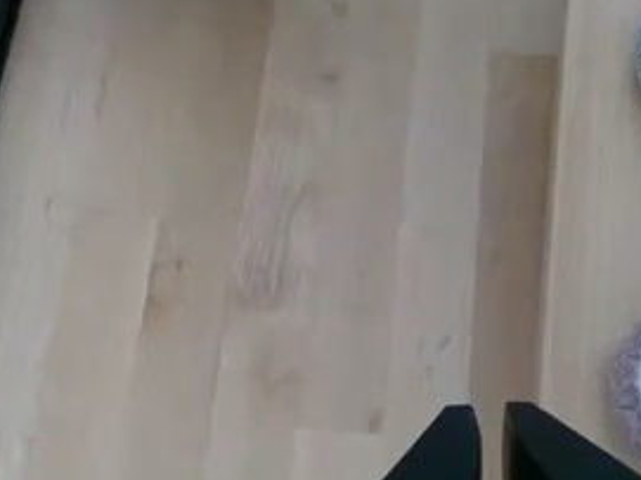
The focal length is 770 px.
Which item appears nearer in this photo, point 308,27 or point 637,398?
point 637,398

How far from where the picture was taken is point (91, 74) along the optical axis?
1.645ft

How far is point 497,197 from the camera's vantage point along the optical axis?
1.508 feet

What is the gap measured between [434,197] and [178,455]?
0.684 ft

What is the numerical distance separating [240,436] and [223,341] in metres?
0.054

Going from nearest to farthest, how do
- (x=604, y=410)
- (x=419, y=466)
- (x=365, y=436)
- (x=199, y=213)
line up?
1. (x=419, y=466)
2. (x=604, y=410)
3. (x=365, y=436)
4. (x=199, y=213)

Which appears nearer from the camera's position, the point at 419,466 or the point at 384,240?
the point at 419,466

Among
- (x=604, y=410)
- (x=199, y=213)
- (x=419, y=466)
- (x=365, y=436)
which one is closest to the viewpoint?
(x=419, y=466)

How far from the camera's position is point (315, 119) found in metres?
0.484

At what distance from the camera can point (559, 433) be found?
8.8cm

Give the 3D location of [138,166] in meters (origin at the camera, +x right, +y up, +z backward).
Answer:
(-0.107, 0.043, -0.479)

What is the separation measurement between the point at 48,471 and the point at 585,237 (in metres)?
0.309

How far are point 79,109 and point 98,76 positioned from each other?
0.97 inches

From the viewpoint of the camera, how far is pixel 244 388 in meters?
0.432

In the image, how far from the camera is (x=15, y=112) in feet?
1.623

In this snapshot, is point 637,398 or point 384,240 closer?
point 637,398

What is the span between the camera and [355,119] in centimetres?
48.2

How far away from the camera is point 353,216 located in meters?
0.462

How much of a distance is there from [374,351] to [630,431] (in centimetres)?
19.7

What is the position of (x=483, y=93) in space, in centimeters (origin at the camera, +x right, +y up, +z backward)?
(10.4, 9.2, -48.3)

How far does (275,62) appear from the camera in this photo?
0.498 meters

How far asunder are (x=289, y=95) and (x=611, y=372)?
286mm

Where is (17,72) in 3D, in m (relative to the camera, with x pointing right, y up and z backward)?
(-0.184, 0.102, -0.504)
